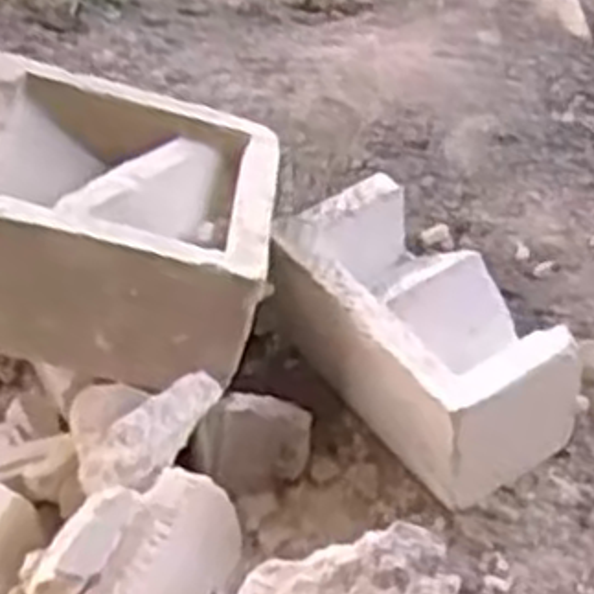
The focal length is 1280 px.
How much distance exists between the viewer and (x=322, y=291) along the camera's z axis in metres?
0.793

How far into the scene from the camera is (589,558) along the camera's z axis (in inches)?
29.67

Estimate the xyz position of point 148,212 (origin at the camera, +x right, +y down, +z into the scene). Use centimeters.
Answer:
(-8.9, -5.1, 79.0)

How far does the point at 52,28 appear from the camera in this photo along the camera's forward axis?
45.48 inches

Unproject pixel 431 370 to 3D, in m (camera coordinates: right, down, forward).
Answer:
(0.078, 0.043, 0.742)

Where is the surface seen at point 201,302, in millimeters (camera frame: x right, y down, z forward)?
(-56, 3, 766)

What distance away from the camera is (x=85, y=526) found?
0.683 metres

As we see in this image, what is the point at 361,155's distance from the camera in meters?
0.991

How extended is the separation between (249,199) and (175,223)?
50 mm

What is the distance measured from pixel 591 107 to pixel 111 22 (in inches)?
17.22

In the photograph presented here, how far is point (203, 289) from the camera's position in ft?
2.501

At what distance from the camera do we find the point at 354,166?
3.245 feet

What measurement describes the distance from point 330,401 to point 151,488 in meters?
0.168

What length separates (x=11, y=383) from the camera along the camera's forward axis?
3.026 feet

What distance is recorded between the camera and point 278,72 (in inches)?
42.74

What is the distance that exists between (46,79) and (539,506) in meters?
0.422

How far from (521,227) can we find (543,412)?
0.539ft
